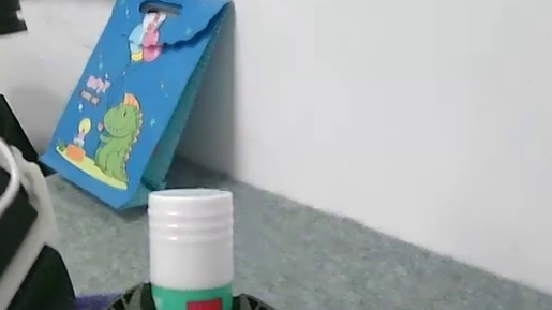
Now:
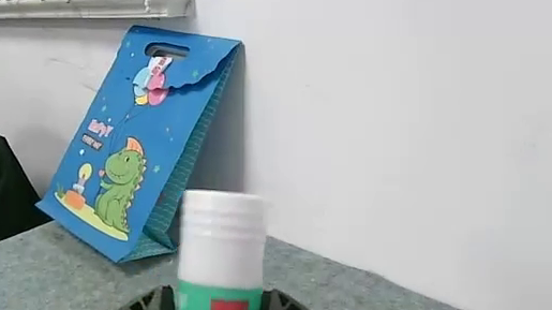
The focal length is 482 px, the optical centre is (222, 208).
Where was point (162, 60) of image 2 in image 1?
[156, 17]
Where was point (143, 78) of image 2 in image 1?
[138, 35]
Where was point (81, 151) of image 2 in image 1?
[80, 107]
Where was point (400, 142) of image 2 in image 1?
[375, 97]
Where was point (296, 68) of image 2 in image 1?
[282, 27]
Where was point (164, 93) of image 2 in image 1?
[158, 50]
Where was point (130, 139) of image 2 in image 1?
[127, 94]
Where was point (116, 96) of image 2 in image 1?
[112, 52]
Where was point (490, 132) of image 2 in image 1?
[453, 88]
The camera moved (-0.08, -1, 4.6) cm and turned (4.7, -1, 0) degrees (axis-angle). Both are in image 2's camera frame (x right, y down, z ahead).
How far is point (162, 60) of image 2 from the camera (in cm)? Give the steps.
Same point in image 1: (156, 17)
Lens distortion: small
Corrected for the turn = (156, 17) rotated by (-4.7, 1, 0) degrees = (166, 62)
Parallax in x = 166 - 162 = 4 px, too small to triangulate
Depth ≈ 54.6 cm
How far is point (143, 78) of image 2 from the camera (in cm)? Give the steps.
Same point in image 1: (138, 35)
Lens distortion: small
Corrected for the turn = (138, 35) rotated by (-4.7, 1, 0) degrees = (149, 79)
Parallax in x = 149 - 143 = 6 px, too small to triangulate
Depth ≈ 55.8 cm
